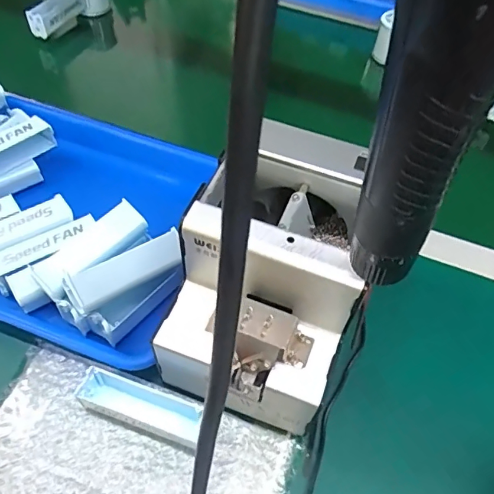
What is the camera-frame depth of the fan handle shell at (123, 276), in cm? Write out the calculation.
Edge pixels: (68, 297), (180, 246)
Real span parallel to the image plane ~ 10.1 cm
Apparent span = sqrt((180 - 68)**2 + (297 - 246)**2) = 123 px
Focal length ~ 460 px
Depth = focal length * real span / apparent span = 460 * 10.1 / 123 = 37.8 cm
